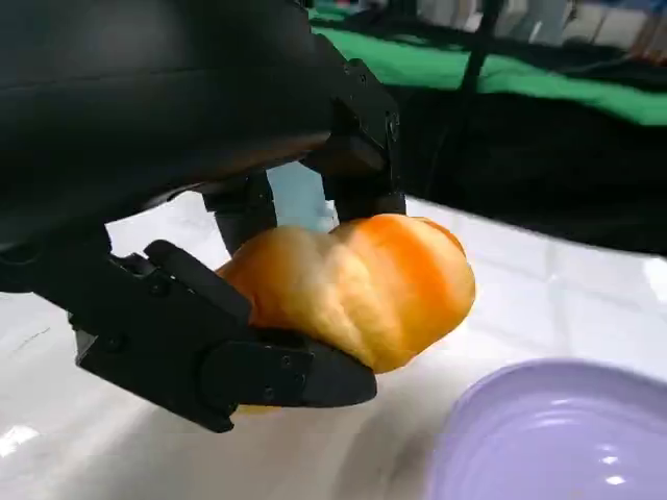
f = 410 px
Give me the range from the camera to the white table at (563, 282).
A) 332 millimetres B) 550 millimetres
A) 332 millimetres
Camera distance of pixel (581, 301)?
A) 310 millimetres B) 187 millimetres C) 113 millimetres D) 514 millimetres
A) 310 millimetres
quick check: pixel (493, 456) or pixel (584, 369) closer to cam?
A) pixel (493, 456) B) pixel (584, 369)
A) pixel (493, 456)
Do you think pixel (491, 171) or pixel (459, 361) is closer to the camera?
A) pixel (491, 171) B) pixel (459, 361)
B) pixel (459, 361)
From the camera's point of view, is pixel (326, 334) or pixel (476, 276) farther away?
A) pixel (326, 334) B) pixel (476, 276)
B) pixel (476, 276)
